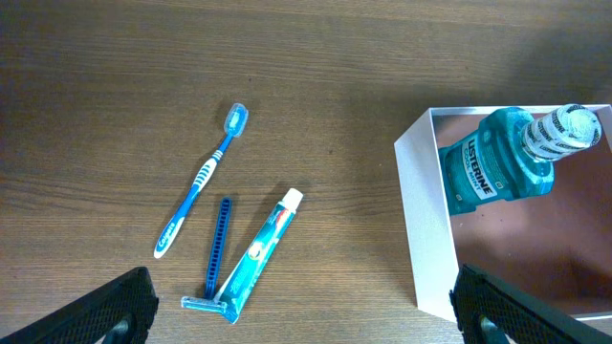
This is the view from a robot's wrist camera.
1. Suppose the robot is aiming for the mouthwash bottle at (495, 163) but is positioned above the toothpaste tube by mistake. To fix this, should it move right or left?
right
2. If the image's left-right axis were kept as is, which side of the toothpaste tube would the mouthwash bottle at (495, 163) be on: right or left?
right
